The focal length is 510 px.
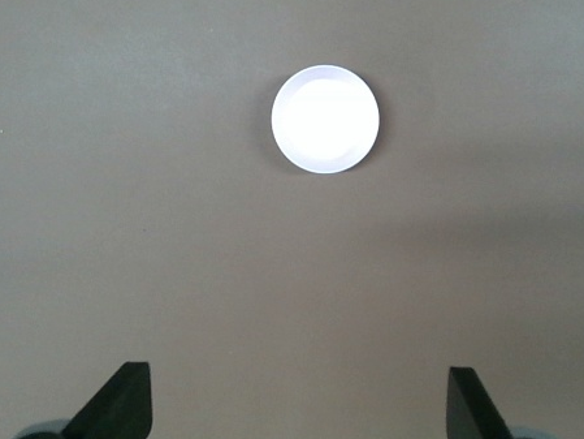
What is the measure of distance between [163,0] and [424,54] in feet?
1.016

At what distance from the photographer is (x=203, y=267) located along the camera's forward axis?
65.2 centimetres

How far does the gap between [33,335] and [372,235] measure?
46.5cm

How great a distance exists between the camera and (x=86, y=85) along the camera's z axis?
24.20 inches

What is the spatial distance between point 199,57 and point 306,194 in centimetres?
20.5

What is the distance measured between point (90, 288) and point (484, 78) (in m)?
0.556

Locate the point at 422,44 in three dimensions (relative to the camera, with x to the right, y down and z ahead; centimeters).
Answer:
(15.2, -20.4, 57.2)

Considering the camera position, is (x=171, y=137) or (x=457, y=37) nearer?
(x=457, y=37)

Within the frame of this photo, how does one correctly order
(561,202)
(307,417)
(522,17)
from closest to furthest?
(522,17)
(561,202)
(307,417)

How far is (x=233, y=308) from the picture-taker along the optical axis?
661 millimetres

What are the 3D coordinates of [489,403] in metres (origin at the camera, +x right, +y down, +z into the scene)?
(0.051, 0.047, 0.127)

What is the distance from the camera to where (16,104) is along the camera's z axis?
627 mm

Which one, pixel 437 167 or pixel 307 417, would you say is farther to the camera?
pixel 307 417

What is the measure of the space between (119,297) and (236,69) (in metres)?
0.327

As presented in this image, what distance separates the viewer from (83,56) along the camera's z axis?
608 mm

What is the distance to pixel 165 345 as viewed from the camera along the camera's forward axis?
0.680 metres

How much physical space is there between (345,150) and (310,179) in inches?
2.26

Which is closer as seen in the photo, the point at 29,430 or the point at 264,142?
the point at 264,142

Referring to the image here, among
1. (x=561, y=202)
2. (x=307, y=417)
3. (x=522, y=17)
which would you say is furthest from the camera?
(x=307, y=417)

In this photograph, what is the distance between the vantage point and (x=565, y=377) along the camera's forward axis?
0.643 m

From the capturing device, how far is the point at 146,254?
0.655m

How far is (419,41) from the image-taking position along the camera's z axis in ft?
1.874

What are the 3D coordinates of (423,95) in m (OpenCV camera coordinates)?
(0.156, -0.147, 0.584)
